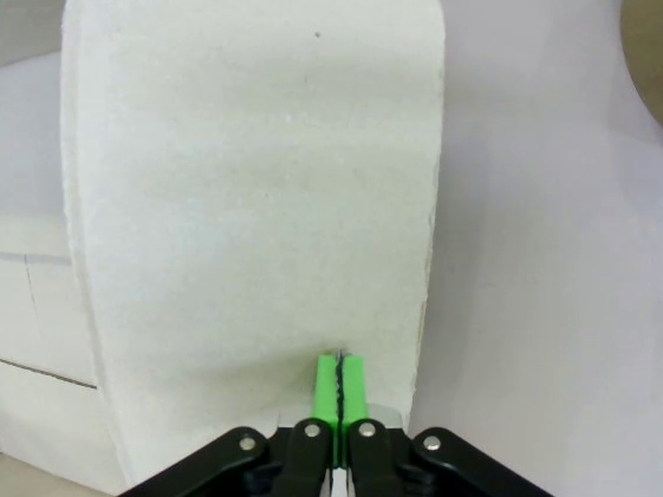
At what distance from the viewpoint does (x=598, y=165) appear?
19.0 centimetres

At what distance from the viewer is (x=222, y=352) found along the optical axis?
126mm

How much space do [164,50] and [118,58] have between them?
1.5cm

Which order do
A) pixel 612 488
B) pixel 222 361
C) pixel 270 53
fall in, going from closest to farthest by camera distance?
pixel 270 53, pixel 222 361, pixel 612 488

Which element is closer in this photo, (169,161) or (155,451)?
(169,161)

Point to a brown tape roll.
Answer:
[660, 53]

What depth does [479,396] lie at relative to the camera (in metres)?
0.23

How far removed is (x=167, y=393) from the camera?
125 millimetres

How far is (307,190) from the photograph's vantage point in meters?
0.12

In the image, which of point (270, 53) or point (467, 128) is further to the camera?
point (467, 128)

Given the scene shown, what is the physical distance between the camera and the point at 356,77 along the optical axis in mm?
113

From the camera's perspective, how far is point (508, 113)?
18.8 centimetres

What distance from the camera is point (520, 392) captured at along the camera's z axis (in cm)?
22.8

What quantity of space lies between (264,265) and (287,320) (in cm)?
2.0

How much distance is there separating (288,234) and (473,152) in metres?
0.12

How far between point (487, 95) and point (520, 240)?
0.08m

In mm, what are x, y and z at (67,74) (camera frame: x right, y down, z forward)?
(-75, -51, 98)

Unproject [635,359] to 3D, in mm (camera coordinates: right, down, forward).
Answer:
(198, 70, 217)
